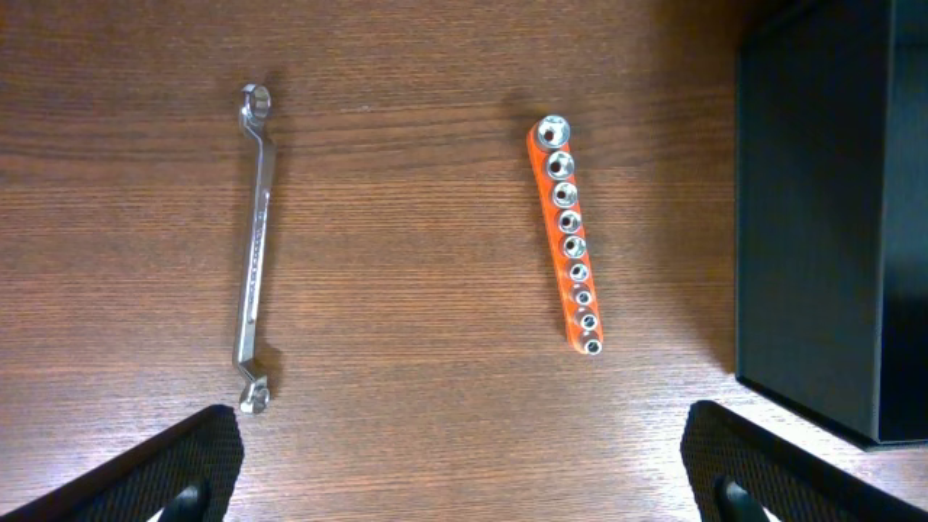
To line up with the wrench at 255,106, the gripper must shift left.
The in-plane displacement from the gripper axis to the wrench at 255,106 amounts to 101 mm to the left and 40 mm up.
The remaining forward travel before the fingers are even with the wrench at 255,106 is 166 mm.
